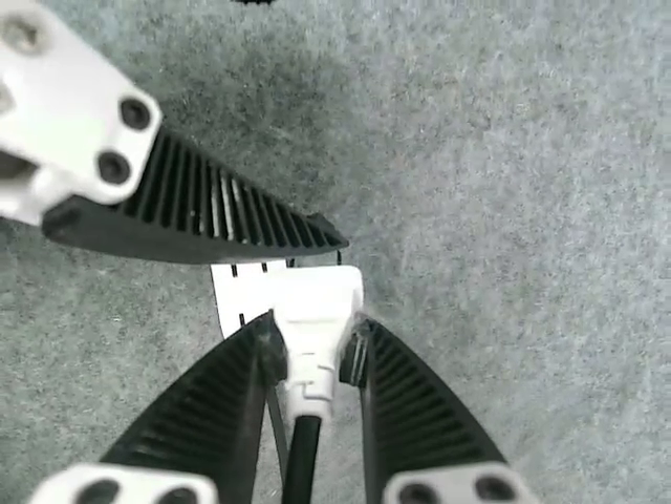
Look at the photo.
### Need depth of the surface at (477,47) from the camera.
23.3 cm

### how far away is the white outlet socket at pixel (239,293) from the camera in this shot
22.2 cm

### What's the distance between the white outlet socket at pixel (239,293) and the white two-prong plug at pixel (311,368)?
10.8 cm

### Is distance camera to the white two-prong plug at pixel (311,368) smaller than 20 cm? True or false?
true

### At what distance from the camera does the surface at (376,97) appear?
22.5 cm

### Depth to the surface at (185,103), please.
20.5 cm

### What distance is the surface at (454,46) from the camera at?
23.0 cm

### Estimate the distance between the camera and the surface at (570,90).
24.7 cm

